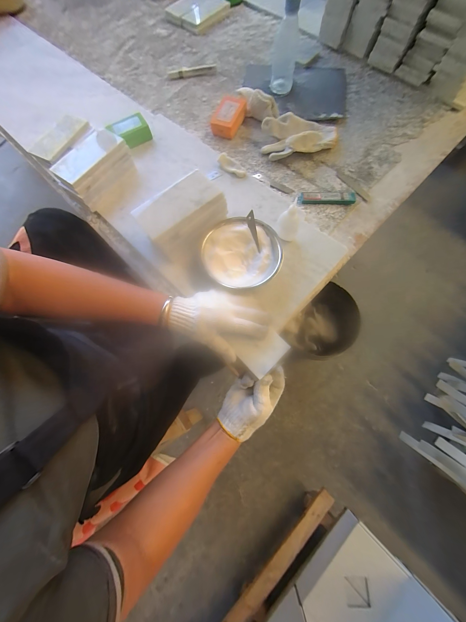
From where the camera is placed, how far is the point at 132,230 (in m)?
0.45

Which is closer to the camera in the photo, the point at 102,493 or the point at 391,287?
the point at 102,493

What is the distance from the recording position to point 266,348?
1.175 feet

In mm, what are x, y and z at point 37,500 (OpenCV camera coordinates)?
(-145, 141, 157)

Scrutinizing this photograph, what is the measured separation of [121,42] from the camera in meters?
0.64

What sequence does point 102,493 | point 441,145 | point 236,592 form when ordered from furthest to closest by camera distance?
point 236,592 → point 441,145 → point 102,493

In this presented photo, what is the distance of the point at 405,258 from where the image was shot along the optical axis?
1309mm

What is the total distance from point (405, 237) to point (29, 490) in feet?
5.89

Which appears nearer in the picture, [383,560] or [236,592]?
[383,560]

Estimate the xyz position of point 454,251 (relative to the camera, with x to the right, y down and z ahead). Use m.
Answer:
(1.377, -0.371, 1.319)

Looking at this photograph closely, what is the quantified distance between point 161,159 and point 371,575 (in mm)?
1498

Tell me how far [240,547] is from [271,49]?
6.399ft

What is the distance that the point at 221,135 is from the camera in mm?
534

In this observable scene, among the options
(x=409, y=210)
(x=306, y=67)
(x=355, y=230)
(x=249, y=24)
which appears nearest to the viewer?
(x=355, y=230)

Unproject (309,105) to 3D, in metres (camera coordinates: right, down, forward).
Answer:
(0.205, -0.549, 0.566)

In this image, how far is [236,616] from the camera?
0.88 metres

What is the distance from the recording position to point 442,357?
109.9 centimetres

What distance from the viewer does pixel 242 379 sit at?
373mm

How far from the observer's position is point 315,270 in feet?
1.36

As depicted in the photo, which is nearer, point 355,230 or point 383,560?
point 355,230

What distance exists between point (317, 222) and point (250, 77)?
0.51 m

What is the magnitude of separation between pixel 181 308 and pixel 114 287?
10.1cm

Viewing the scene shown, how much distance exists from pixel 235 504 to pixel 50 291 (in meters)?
1.29
